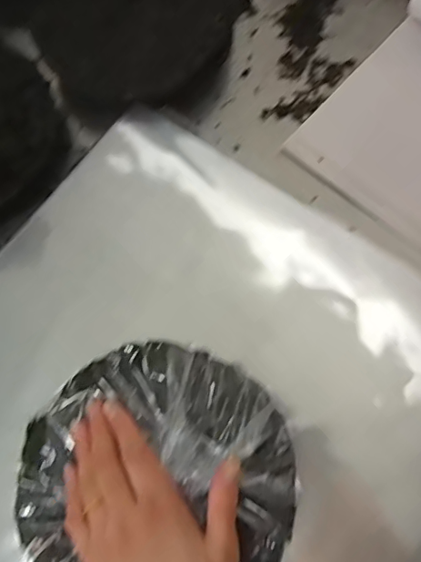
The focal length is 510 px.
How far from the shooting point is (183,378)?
391mm

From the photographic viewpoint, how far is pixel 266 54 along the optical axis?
1.816 ft

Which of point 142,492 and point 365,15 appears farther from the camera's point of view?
point 365,15

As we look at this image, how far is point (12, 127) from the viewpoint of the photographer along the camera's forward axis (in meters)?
0.49

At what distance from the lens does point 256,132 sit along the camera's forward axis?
0.52 m

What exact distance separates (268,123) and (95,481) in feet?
1.23

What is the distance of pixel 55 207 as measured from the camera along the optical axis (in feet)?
1.62

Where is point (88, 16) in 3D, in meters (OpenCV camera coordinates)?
(-0.130, -0.281, 0.536)

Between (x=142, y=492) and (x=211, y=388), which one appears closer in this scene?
(x=142, y=492)

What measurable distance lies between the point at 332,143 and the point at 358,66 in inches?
4.06

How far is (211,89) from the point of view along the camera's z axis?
55.8 centimetres

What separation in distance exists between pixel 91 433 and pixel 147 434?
0.04m

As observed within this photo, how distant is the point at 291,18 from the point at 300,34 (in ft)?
0.07

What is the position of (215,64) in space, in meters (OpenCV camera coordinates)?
(0.005, -0.238, 0.550)

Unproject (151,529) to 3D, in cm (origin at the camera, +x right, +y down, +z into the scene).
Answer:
(-3.7, 15.4, 32.5)

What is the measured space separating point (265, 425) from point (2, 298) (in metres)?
0.26

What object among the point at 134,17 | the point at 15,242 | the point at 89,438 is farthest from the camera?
the point at 134,17

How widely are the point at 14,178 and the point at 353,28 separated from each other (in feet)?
1.31

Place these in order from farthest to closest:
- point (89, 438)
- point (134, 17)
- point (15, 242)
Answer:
point (134, 17) → point (15, 242) → point (89, 438)

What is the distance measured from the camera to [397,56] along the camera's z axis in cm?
54.5

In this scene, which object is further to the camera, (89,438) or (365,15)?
(365,15)

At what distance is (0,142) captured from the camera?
1.554 ft

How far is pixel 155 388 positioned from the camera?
0.39 metres
